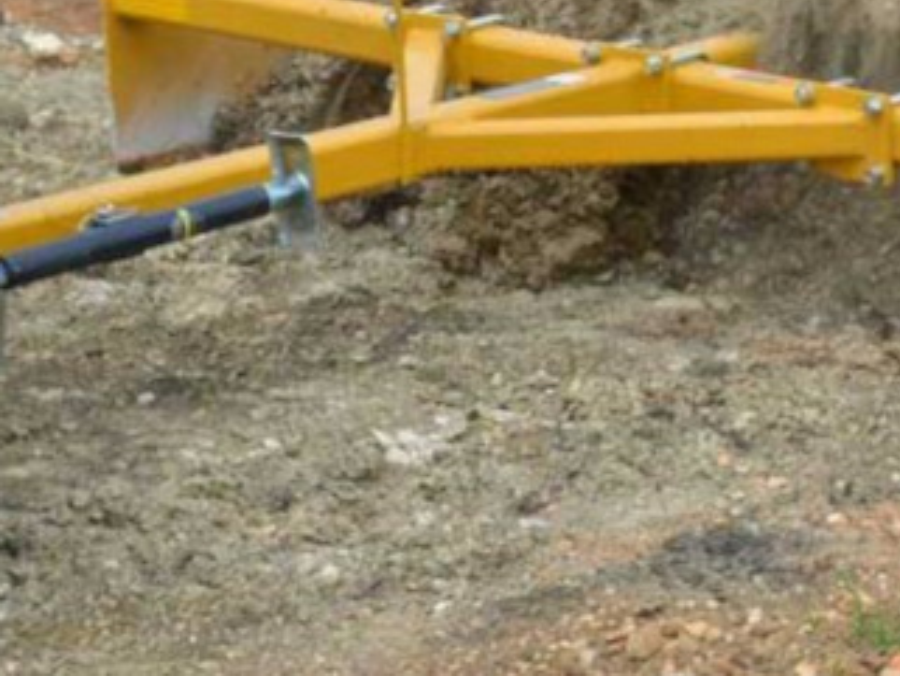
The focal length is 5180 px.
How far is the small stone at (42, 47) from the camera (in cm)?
1402.2
